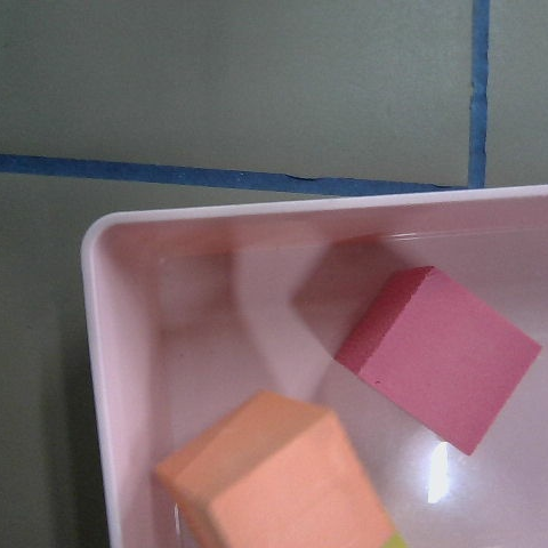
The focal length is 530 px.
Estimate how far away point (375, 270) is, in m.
0.301
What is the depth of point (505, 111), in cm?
30.9
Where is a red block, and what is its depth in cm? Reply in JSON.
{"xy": [428, 345], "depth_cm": 24.4}
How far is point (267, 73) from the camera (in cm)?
30.1
